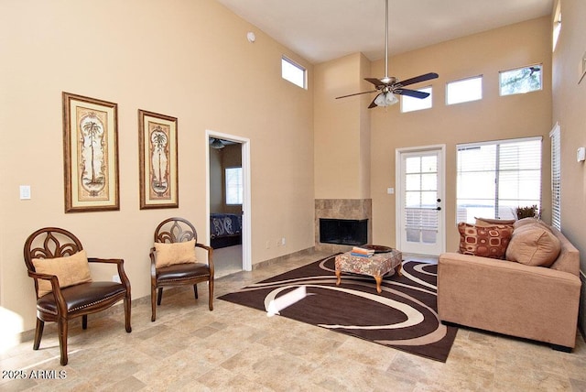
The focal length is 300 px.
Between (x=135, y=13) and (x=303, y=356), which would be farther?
(x=135, y=13)

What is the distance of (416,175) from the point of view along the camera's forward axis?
6223 mm

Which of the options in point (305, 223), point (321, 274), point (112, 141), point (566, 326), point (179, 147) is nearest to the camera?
point (566, 326)

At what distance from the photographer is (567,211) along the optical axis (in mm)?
3406

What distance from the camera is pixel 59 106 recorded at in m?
2.89

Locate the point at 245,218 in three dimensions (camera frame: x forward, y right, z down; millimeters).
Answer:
(5082, -793, 377)

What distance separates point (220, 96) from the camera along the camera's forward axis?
4.57 metres

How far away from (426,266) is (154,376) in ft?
14.9

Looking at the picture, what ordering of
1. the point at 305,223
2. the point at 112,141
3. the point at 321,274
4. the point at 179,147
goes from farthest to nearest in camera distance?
the point at 305,223, the point at 321,274, the point at 179,147, the point at 112,141

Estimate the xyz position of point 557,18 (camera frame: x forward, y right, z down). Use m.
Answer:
(4.20, 3.67, -2.46)

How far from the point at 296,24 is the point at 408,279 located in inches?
178

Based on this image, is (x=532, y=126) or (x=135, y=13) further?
(x=532, y=126)

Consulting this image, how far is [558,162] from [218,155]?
27.6 feet

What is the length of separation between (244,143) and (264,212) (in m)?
1.28

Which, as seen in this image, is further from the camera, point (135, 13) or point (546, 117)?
point (546, 117)

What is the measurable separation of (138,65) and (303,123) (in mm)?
3564

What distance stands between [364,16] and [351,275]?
417 centimetres

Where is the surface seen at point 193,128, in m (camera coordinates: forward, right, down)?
(4.20, -1.38, -0.93)

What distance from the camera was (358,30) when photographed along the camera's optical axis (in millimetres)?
5367

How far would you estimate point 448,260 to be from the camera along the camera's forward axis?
2.76 m

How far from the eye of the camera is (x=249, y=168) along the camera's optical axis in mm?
5094

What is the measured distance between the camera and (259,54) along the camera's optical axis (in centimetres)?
529

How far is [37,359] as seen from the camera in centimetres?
238
